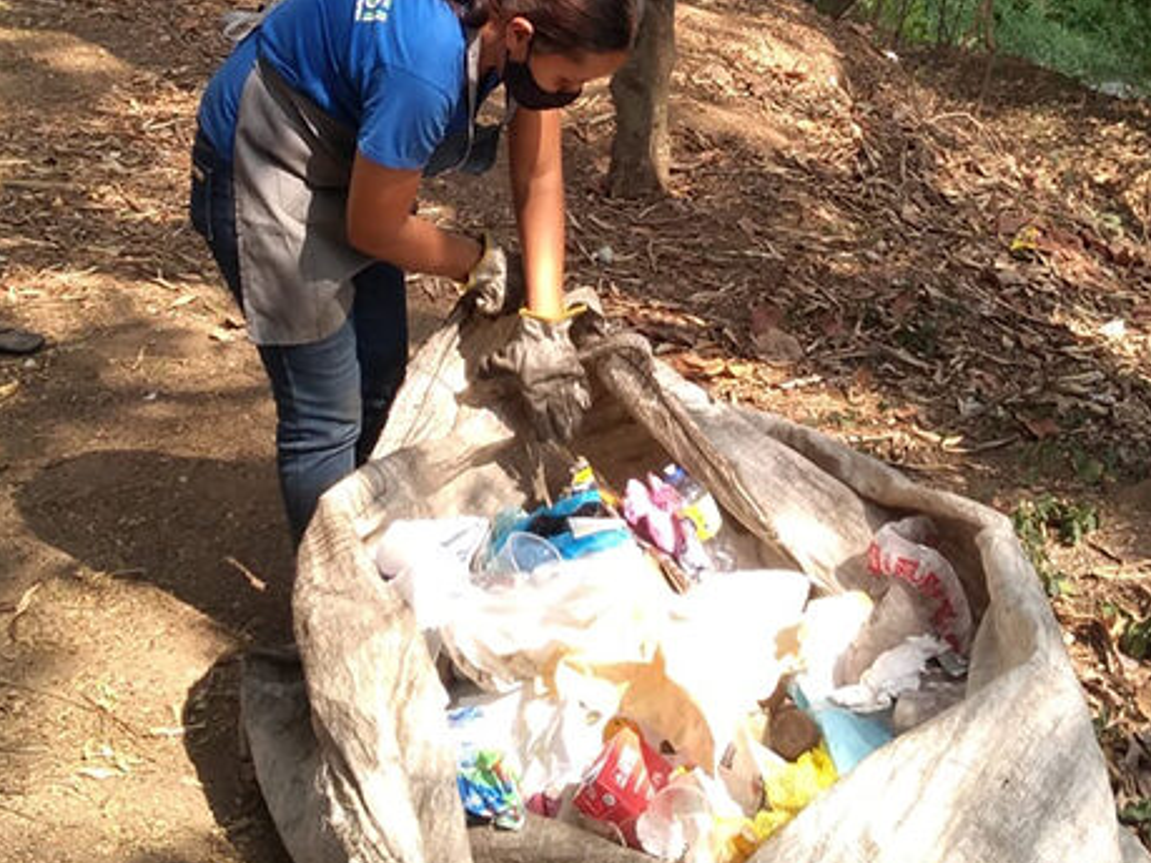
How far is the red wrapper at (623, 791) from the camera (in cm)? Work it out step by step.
Edge pixels: (640, 731), (593, 825)
Real size ~ 16.1 cm
Size in pixels = sqrt((640 - 593)**2 + (825 - 731)**2) = 105 px
Focal length ~ 1560 px
Distance = focal length * real size / size in pixels = 1560 * 16.1 / 105 = 239.2 cm
